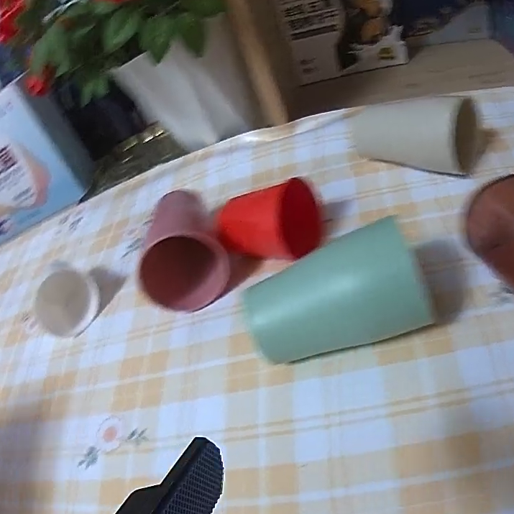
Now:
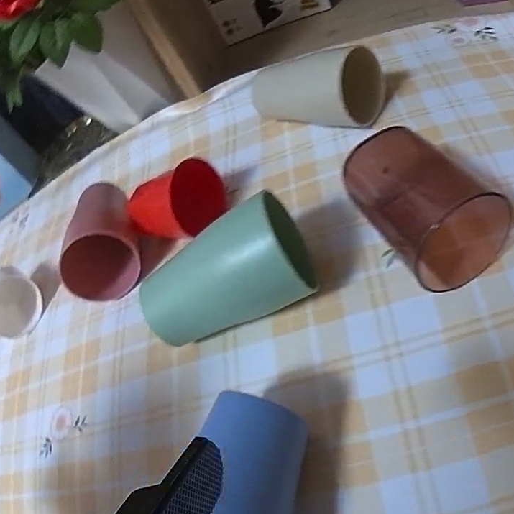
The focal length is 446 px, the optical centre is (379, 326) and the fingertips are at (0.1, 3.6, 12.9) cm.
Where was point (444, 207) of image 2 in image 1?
out of view
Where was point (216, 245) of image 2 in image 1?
[333, 265]
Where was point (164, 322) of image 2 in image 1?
[270, 336]
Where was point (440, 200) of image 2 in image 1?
out of view
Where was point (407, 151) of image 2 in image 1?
out of view
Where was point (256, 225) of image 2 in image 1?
[385, 249]
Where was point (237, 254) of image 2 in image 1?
[357, 277]
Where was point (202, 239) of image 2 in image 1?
[315, 258]
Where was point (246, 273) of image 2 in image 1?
[364, 297]
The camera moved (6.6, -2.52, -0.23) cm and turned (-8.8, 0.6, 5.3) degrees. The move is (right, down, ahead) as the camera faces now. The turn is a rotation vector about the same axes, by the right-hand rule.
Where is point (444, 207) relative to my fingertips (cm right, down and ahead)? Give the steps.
Same point in image 1: out of view, so can't triangulate
Estimated depth ≈ 21.4 cm
Right of the camera ≈ 3.2 cm
Down from the camera ≈ -5.9 cm
Offset = (right, down, depth) − fingertips = (3.2, -5.9, 21.4) − (0.1, 3.6, 12.9) = (3.1, -9.5, 8.5) cm
Is that point where the fingertips would close? no
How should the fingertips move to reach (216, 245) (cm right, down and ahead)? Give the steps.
Same point in image 1: (333, 265)
Lens distortion: too large to triangulate
Estimated depth ≈ 24.0 cm
Right of the camera ≈ -9.3 cm
Down from the camera ≈ -4.6 cm
Offset = (right, down, depth) − fingertips = (-9.3, -4.6, 24.0) − (0.1, 3.6, 12.9) = (-9.4, -8.2, 11.1) cm
Is that point where the fingertips would close? no
